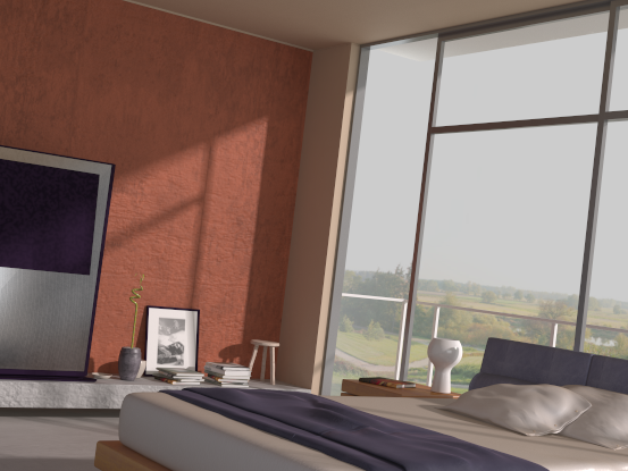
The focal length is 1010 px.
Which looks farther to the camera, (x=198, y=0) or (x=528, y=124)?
(x=198, y=0)

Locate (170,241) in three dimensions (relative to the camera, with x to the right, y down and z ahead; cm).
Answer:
(-114, 5, 817)

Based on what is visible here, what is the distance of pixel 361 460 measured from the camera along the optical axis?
3606mm

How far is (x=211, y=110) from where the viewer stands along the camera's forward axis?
833 centimetres

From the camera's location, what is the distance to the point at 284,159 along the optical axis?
8722mm

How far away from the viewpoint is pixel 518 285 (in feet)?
81.2

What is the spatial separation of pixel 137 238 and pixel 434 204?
1765 centimetres

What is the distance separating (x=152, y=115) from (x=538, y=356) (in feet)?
12.5

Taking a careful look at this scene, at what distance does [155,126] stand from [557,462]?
4.89 meters

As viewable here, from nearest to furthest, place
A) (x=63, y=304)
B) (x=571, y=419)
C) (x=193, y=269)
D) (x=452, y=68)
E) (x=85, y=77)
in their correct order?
(x=571, y=419) → (x=63, y=304) → (x=85, y=77) → (x=193, y=269) → (x=452, y=68)

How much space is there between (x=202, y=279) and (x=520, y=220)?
17602 mm

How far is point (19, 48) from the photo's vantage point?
7.47m

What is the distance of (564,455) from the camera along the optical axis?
4305 mm

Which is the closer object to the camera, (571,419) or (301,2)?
(571,419)

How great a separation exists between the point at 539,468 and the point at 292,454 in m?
1.01

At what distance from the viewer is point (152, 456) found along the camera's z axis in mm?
4546

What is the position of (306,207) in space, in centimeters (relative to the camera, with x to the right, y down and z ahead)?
(-6, -24, 865)

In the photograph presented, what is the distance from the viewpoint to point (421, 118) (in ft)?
82.7

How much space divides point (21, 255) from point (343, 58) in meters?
3.09

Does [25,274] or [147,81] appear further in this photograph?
[147,81]

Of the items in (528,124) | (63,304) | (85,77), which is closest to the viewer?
(528,124)

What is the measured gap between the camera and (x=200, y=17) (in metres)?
8.18

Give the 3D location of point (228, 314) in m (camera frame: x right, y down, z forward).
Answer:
(-0.71, 0.66, 8.48)
